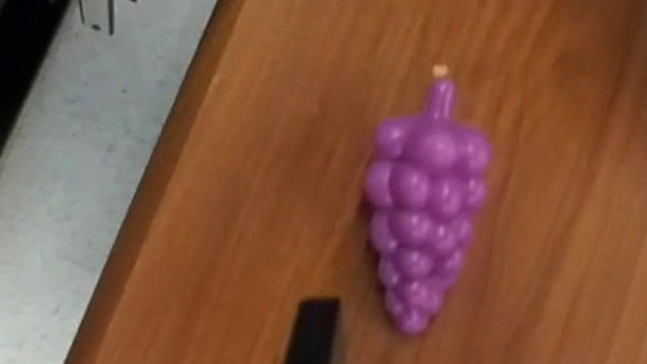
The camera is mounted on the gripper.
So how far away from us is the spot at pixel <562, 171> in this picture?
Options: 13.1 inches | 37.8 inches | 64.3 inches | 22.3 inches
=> 13.1 inches
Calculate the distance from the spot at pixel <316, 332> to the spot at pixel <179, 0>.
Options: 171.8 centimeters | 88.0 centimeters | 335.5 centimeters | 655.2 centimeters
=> 88.0 centimeters
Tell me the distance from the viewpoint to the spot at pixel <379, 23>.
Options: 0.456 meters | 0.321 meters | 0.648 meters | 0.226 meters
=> 0.321 meters
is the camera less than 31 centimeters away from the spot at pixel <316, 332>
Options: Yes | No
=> Yes
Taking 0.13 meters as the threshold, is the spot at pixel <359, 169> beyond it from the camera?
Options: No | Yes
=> Yes
